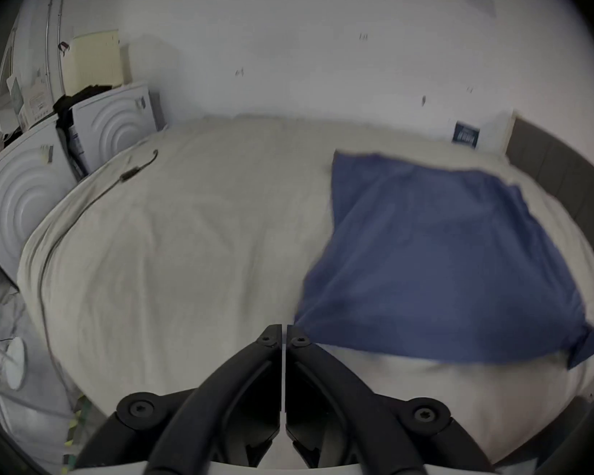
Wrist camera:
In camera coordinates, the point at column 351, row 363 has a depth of 16.0 centimeters.
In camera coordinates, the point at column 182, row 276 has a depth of 22.2 centimeters.
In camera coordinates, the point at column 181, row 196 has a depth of 35.0 centimeters.
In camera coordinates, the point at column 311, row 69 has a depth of 79.8 centimeters.
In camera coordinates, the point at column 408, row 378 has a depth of 14.5 centimeters.
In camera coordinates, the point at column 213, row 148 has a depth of 53.7 centimeters.
